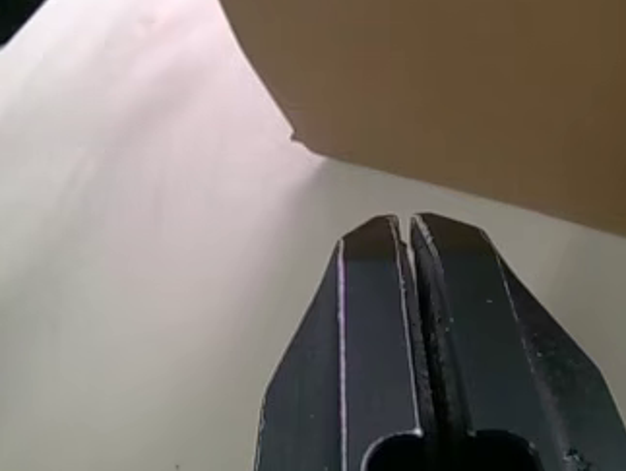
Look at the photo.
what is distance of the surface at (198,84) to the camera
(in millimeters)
370 millimeters

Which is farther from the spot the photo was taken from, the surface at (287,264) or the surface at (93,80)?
The surface at (93,80)

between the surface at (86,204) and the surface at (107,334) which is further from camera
The surface at (86,204)

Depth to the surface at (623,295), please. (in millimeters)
179 millimeters

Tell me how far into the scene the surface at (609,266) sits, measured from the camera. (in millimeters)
185 millimeters

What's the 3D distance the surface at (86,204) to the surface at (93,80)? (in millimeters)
115 millimeters

